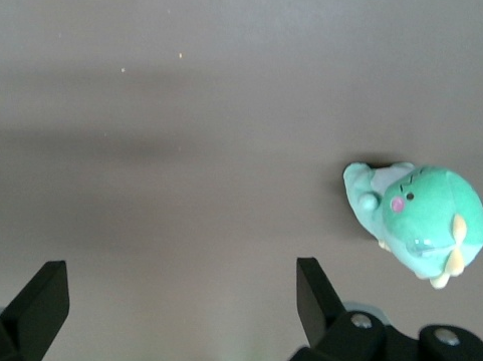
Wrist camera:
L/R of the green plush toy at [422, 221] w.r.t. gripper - Right
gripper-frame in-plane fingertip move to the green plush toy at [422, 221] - Right: 24.0 cm; down: 7.1 cm
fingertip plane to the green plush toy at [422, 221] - 23.7 cm
